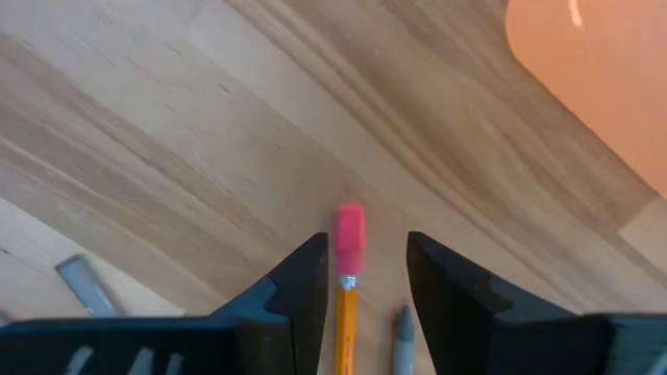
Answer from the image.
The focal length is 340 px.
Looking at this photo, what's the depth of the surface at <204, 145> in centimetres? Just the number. 12.0
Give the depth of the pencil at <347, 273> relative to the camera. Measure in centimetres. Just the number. 13.1
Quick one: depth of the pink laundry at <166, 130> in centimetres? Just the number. not visible
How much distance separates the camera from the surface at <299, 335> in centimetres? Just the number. 6.1
